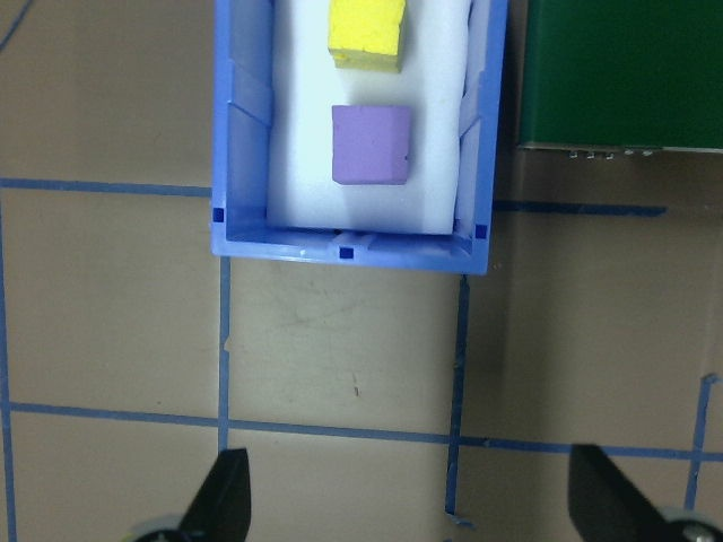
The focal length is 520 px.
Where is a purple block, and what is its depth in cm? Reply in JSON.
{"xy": [369, 132], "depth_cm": 46.1}
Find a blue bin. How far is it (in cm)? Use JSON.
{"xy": [242, 232], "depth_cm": 46.7}
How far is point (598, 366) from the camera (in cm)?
57.4
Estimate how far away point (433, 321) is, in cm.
58.2
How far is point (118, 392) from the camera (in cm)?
63.2
